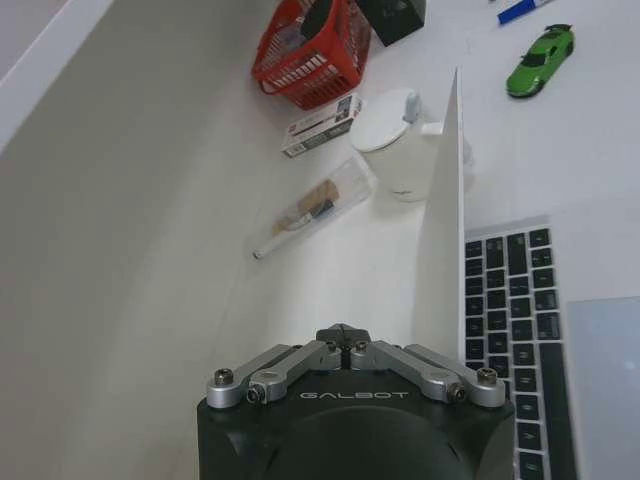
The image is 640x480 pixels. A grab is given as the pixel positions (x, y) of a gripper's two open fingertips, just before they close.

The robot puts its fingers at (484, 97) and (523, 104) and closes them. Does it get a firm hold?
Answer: No

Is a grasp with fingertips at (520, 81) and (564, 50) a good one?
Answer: No

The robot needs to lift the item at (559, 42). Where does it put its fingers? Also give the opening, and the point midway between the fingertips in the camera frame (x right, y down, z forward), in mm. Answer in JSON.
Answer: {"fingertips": [[505, 69], [577, 68]], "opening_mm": 80, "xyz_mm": [237, -190, 423]}

